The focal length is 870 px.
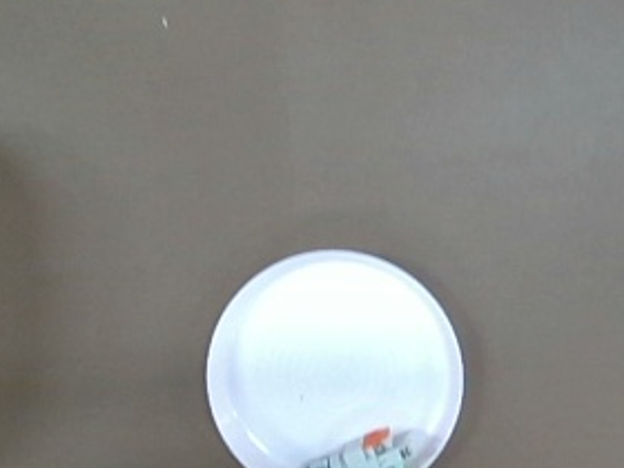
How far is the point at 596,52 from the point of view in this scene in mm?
601

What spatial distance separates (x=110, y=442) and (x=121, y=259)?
0.453 ft

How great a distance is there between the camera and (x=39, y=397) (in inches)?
26.30

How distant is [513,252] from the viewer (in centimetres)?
61.2

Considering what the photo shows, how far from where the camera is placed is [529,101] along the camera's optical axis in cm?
60.9

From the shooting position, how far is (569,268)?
0.606 meters

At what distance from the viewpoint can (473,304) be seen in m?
0.617

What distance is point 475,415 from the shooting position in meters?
0.617

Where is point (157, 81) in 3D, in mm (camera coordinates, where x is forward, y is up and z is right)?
(650, 107, -108)

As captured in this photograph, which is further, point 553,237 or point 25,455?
point 25,455

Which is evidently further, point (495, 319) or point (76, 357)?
point (76, 357)

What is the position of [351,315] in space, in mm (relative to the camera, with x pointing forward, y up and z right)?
(623, -60, 29)

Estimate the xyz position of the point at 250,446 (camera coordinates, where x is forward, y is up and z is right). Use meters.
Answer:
(0.633, -0.157, -0.044)

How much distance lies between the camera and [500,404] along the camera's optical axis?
24.19 inches

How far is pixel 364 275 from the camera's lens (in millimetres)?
619

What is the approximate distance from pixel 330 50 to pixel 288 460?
0.298 metres

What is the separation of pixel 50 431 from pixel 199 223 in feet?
0.642

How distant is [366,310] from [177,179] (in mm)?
167

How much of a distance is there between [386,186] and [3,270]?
291mm

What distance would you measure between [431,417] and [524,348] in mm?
85

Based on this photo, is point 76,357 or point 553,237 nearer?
point 553,237
